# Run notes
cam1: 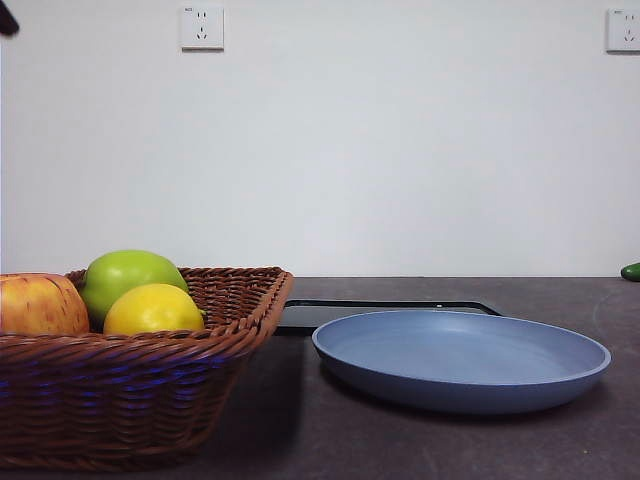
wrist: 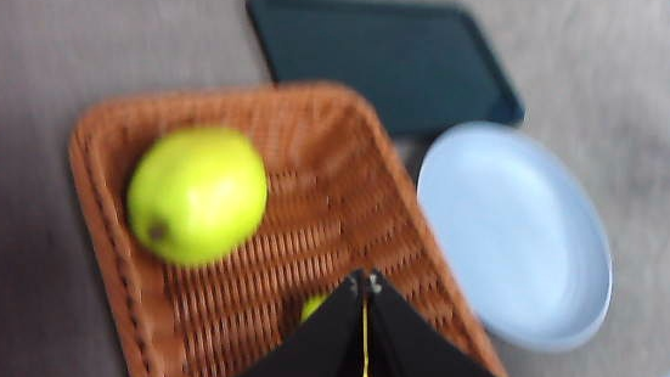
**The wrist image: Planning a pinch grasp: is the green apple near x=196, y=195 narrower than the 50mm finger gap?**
no

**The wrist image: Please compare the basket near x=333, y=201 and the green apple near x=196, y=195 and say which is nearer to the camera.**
the green apple

